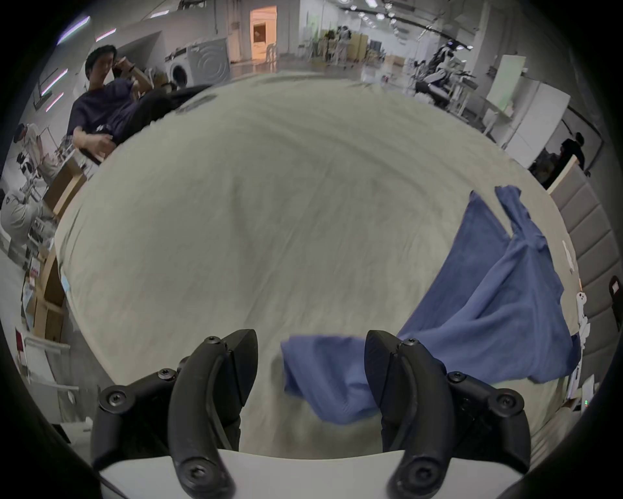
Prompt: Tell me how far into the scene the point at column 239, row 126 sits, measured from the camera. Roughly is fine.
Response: 29 cm

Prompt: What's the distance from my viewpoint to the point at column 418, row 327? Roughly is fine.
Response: 14 cm

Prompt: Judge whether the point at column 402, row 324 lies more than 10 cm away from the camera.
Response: yep

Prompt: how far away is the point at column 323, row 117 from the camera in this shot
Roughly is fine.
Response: 31 cm

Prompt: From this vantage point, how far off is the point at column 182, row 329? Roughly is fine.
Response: 13 cm

